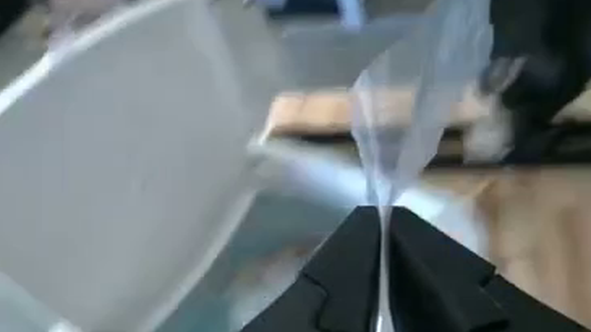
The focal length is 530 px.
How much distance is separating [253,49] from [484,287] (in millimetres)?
2613

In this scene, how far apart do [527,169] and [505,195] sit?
0.166 feet

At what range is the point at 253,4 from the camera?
2.91 metres

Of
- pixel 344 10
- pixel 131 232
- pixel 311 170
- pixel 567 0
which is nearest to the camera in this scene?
pixel 131 232

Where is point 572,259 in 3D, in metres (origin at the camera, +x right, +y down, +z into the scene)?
(0.313, 0.106, 0.574)

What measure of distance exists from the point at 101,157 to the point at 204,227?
9.9 centimetres

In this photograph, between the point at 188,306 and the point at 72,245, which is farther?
the point at 188,306

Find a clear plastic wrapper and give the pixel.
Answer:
(431, 54)

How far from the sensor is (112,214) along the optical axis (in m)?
0.29

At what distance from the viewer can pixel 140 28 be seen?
0.26 metres

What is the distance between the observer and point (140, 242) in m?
0.31

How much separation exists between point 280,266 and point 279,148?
0.09 meters

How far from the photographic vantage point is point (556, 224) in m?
0.61

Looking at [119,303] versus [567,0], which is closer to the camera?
[119,303]

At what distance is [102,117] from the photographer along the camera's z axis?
0.873 ft

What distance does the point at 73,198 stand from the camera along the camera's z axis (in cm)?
26.9

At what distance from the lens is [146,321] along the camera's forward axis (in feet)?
1.10

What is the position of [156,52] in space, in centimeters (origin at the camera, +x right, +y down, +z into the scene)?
(-7.1, -5.9, 27.3)
